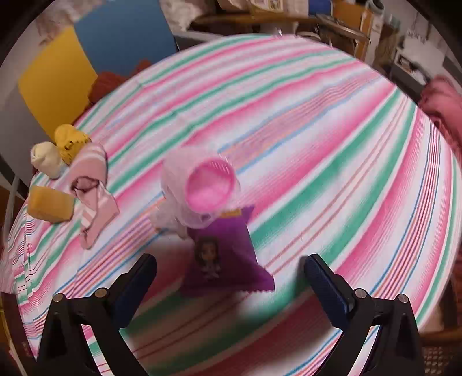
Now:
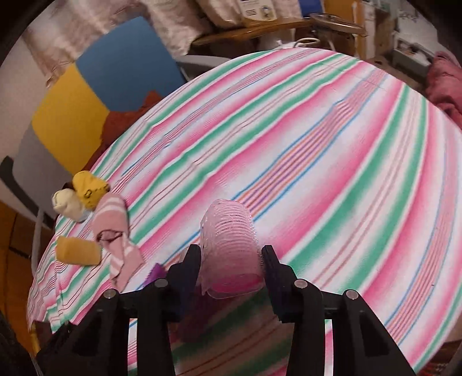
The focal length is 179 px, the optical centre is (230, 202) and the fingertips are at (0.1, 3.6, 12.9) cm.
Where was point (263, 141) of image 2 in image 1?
[254, 106]
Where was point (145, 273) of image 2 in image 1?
[118, 224]
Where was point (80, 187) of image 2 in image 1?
[61, 138]
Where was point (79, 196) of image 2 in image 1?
[59, 147]
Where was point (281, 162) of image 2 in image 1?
[270, 125]
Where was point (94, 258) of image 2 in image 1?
[66, 211]
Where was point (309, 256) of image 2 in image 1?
[296, 209]
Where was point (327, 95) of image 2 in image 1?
[320, 79]
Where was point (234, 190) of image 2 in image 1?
[222, 143]
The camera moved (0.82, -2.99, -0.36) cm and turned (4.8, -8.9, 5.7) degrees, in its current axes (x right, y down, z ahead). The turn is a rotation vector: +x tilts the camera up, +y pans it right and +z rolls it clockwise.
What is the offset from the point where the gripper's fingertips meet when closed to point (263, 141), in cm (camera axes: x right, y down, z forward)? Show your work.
Same point in image 1: (254, 106)
Lens distortion: too large to triangulate
Depth by eye ≈ 18.2 cm
Right of the camera ≈ 3.6 cm
Down from the camera ≈ -6.7 cm
Offset = (right, down, depth) − fingertips = (3.6, -6.7, 18.2) − (0.1, 3.6, 12.9) = (3.5, -10.3, 5.3) cm
Would closing now pinch that exact spot? no
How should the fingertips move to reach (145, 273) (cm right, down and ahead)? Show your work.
Same point in image 1: (118, 224)
Lens distortion: too large to triangulate
Depth by eye ≈ 15.3 cm
Right of the camera ≈ -8.4 cm
Down from the camera ≈ 7.0 cm
Offset = (right, down, depth) − fingertips = (-8.4, 7.0, 15.3) − (0.1, 3.6, 12.9) = (-8.5, 3.4, 2.4) cm
Would closing now pinch that exact spot? no
